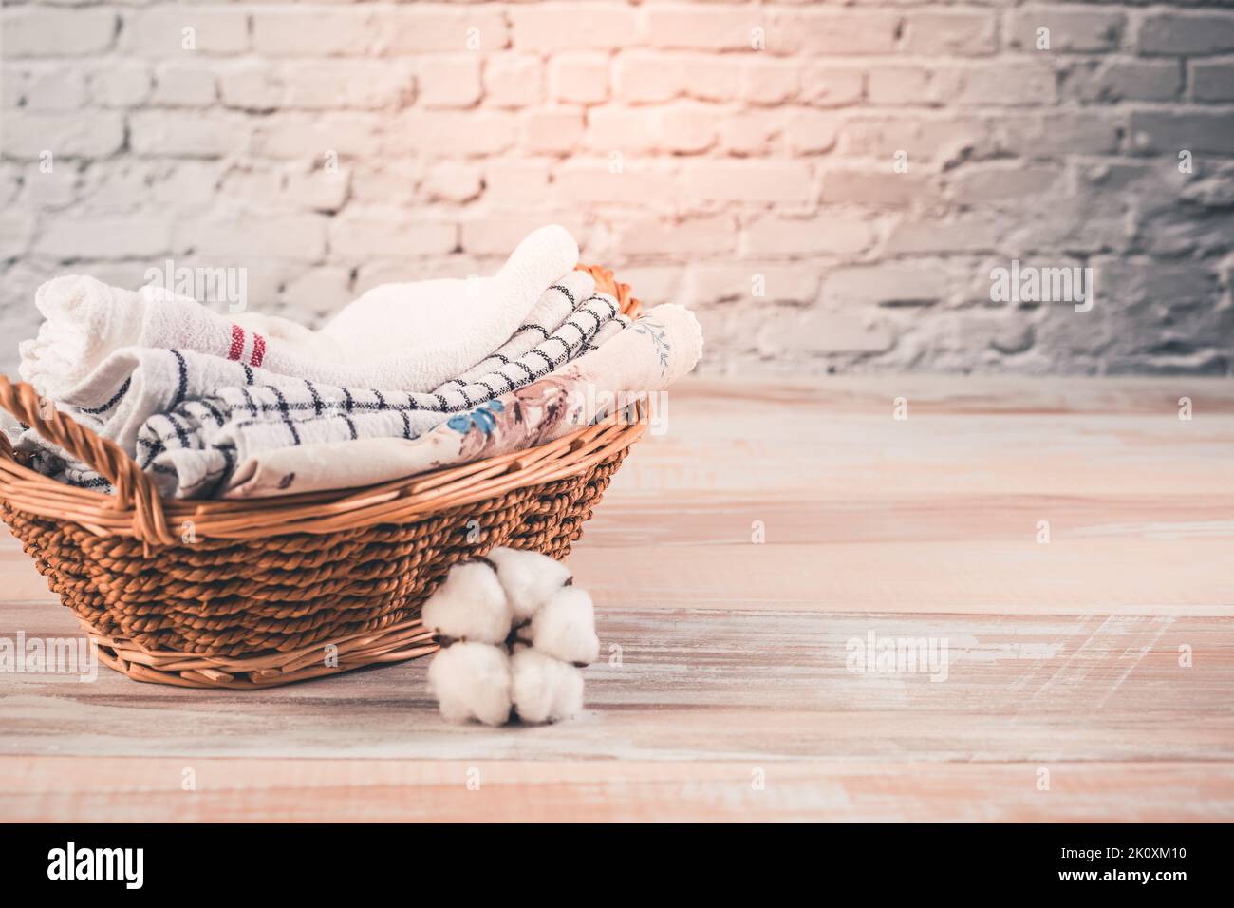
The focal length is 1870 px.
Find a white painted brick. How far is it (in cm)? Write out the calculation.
Position in the image: (917, 138)
Edges: (839, 138), (995, 140)
Span in pixels = √((995 − 839)² + (140 − 138)²) = 156 px
Actual span ≈ 21.0 cm
Depth = focal length × actual span ÷ span in pixels = 1870 × 21.0 ÷ 156 = 251.7 cm
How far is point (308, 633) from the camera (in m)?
0.992
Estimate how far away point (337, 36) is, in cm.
249.4
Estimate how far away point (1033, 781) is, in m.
0.901
